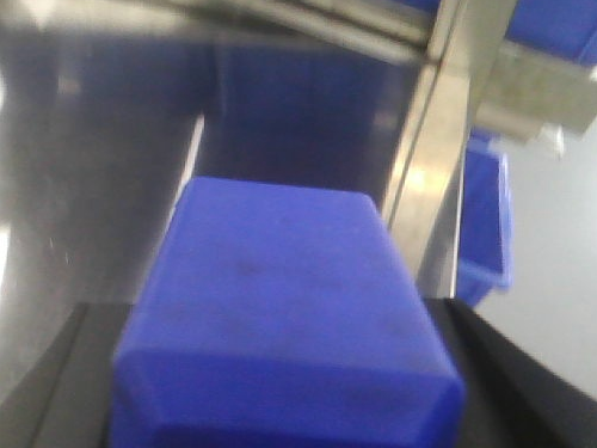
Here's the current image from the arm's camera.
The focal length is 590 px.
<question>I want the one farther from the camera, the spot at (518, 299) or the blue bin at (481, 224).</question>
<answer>the spot at (518, 299)</answer>
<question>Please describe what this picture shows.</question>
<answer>A blurry close view shows a large, smooth blue object in front of a dark, shiny surface, with pale beams and further blue items in the background.</answer>
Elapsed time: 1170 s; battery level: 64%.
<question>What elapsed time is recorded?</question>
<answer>1170 s</answer>
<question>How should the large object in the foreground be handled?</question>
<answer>It should be gripped firmly but gently by its opposite sides and kept level while being moved.</answer>
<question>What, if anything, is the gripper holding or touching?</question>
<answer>Apparently a blue, block-like object.</answer>
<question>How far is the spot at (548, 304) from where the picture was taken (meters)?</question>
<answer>approx. 1.343 m</answer>
